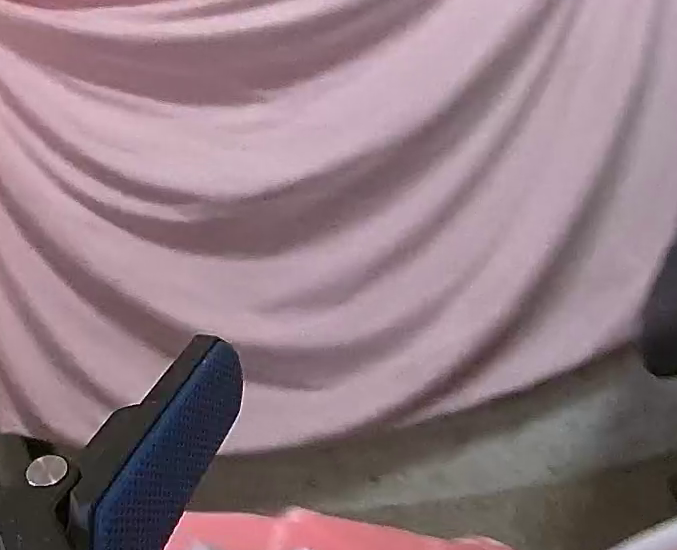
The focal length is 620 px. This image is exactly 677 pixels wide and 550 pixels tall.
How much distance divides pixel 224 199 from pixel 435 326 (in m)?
0.431

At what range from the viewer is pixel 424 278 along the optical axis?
1061mm

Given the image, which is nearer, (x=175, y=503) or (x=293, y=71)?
(x=175, y=503)

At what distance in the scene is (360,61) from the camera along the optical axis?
103.3cm

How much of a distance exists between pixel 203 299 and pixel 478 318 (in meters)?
0.500

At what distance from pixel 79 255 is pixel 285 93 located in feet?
1.713

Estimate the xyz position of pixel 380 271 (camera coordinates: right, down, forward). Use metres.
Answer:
(0.073, -0.006, 1.074)

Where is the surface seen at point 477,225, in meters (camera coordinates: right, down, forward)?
(0.238, -0.084, 1.036)

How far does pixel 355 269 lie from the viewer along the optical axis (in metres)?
1.079

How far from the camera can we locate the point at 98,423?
1.208 m

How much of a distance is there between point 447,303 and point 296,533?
0.713 meters

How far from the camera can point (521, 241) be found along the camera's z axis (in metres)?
1.014

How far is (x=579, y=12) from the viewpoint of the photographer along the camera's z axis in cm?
94.0

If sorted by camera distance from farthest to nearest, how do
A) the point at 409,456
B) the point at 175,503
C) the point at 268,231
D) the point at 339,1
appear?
the point at 409,456 > the point at 268,231 > the point at 339,1 > the point at 175,503

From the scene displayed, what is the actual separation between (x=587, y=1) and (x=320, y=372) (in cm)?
82.1

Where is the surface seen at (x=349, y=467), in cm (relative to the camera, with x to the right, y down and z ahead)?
(0.8, 40.2, 124.8)

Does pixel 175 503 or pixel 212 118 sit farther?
pixel 212 118

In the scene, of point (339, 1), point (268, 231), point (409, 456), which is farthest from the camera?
point (409, 456)

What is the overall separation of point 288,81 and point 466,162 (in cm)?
35.2

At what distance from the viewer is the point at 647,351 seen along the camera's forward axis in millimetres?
574

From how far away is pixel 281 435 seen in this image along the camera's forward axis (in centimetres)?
114.7

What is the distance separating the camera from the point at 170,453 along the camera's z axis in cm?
9.4
